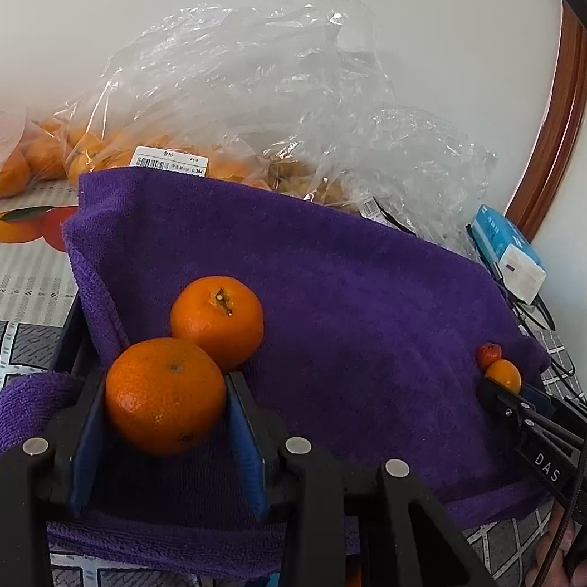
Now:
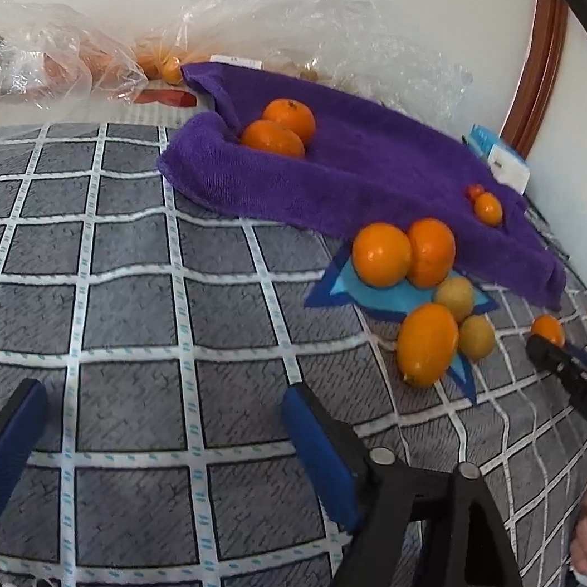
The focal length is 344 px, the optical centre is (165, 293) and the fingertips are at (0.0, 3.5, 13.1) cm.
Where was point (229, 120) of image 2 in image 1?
[94, 342]
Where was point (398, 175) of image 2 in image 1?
[389, 367]
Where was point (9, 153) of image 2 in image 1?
out of view
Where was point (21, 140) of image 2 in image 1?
out of view
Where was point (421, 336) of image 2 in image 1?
out of view
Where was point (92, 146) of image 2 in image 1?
out of view
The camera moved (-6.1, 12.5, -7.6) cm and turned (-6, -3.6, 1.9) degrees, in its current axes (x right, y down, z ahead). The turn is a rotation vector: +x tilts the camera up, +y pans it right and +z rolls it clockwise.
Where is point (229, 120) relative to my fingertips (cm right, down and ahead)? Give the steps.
In image 1: (94, 342)
Lens distortion: too large to triangulate
Depth by eye ~ 21.0 cm
Right of the camera ~ 4.3 cm
Down from the camera ~ -11.7 cm
Offset = (right, down, depth) - fingertips = (4.3, -11.7, 21.0) - (0.0, 3.5, 13.1) = (4.3, -15.2, 7.9) cm
Is that point where the fingertips would close? no
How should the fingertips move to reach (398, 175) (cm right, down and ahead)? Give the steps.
In image 1: (389, 367)
Lens distortion: too large to triangulate
Depth by eye ~ 23.6 cm
Right of the camera ~ 20.3 cm
Down from the camera ~ -10.3 cm
Offset = (right, down, depth) - fingertips = (20.3, -10.3, 23.6) - (0.0, 3.5, 13.1) = (20.3, -13.8, 10.5) cm
Is that point where the fingertips would close? no
